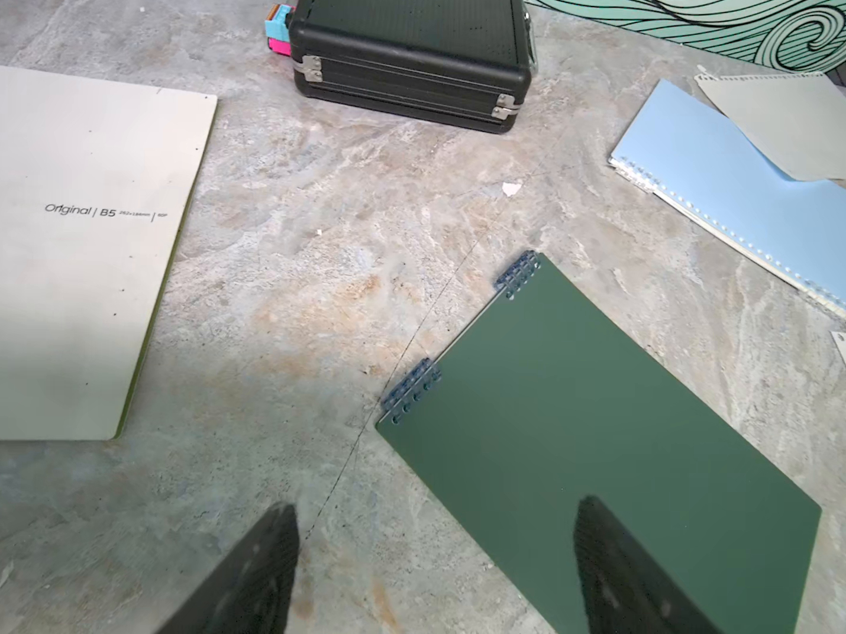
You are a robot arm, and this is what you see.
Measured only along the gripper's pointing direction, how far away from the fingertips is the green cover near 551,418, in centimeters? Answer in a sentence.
To be level with the green cover near 551,418, the gripper must still advance 14.4cm.
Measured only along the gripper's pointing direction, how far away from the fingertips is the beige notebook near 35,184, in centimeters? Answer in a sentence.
To be level with the beige notebook near 35,184, the gripper must still advance 21.4cm.
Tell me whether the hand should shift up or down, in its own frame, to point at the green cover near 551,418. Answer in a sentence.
In the gripper's frame, the vertical direction toward the green cover near 551,418 is down.
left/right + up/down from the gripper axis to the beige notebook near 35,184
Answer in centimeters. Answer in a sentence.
The in-plane displacement from the gripper axis to the beige notebook near 35,184 amounts to 27.8cm left and 2.3cm up.
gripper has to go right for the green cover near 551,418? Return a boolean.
true
